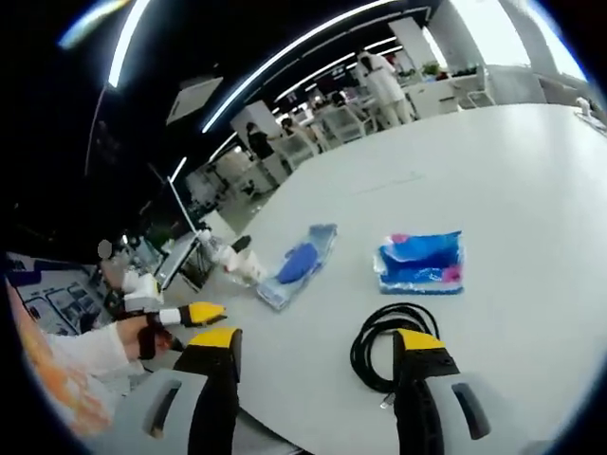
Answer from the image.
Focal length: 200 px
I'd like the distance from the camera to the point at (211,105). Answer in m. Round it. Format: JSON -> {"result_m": 3.13}
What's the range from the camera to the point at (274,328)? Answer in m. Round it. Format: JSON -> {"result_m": 0.34}
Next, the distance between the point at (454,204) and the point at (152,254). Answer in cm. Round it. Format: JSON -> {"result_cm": 188}
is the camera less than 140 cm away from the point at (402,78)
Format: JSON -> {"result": false}
